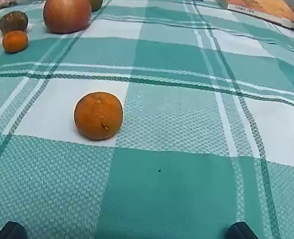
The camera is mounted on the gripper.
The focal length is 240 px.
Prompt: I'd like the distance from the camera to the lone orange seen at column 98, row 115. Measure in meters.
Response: 0.142 m

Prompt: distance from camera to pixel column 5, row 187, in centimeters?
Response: 11.7 cm

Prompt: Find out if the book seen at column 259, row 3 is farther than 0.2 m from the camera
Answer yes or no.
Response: Yes

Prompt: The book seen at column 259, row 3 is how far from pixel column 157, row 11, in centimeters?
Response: 30.2 cm

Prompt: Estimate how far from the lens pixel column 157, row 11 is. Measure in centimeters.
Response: 39.8 cm

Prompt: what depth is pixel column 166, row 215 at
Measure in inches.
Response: 4.5 in

